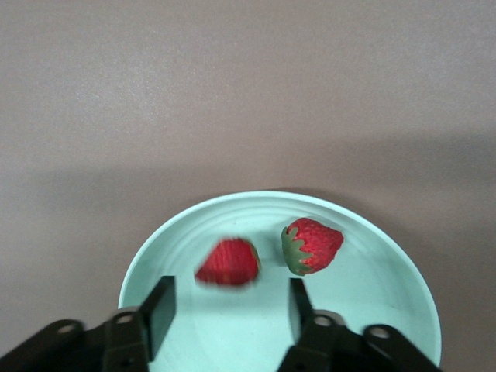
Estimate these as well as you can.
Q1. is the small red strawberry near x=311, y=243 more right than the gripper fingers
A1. yes

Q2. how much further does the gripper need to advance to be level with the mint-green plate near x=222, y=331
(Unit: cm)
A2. 4.6 cm

